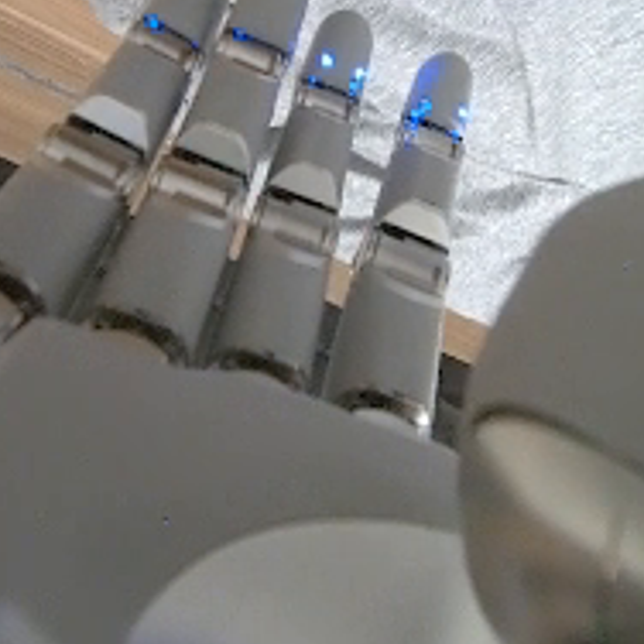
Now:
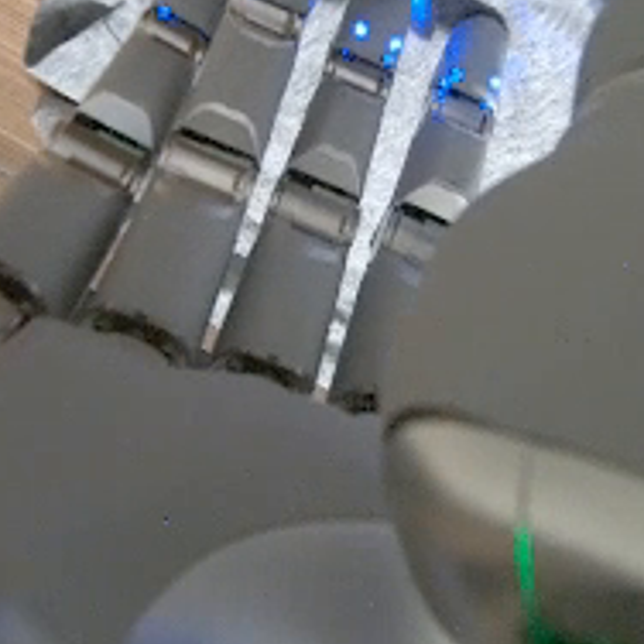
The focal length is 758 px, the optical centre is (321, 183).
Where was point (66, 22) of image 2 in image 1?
out of view
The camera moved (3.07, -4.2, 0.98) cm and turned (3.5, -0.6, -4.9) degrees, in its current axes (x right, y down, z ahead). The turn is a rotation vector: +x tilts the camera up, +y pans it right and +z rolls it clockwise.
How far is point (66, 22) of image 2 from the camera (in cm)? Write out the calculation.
Match in image 1: out of view, so can't triangulate
Estimated depth ≈ 24.8 cm
